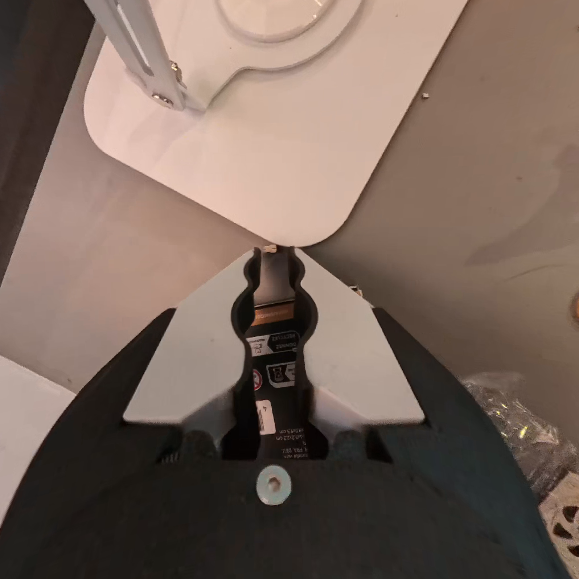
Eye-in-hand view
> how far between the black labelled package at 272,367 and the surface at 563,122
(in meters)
About 0.167 m
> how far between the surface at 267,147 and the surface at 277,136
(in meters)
About 0.007 m
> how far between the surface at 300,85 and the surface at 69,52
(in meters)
About 0.146 m
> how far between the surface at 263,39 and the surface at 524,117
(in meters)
About 0.125 m
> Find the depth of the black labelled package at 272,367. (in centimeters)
About 13.9 cm
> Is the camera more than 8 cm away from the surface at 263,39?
Yes
